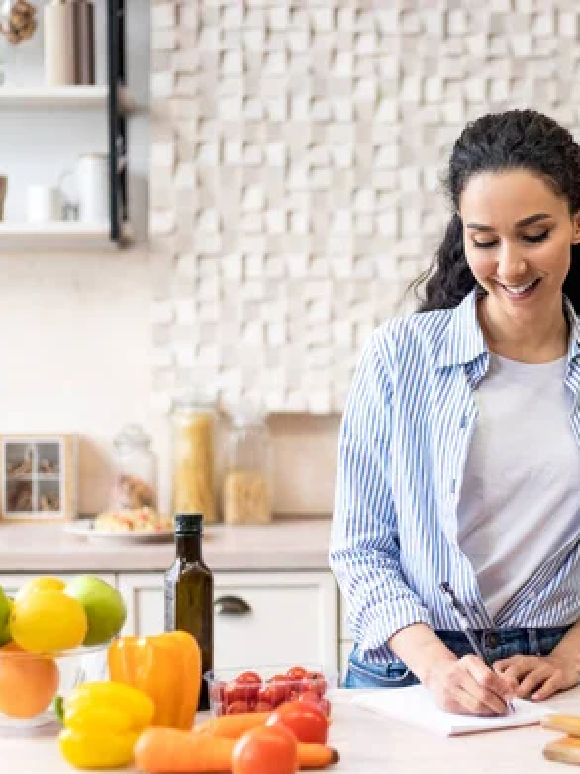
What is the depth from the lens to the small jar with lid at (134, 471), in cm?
364.6
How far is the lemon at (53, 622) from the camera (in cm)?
159.3
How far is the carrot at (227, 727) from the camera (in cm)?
156.2
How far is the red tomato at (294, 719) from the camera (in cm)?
157.0
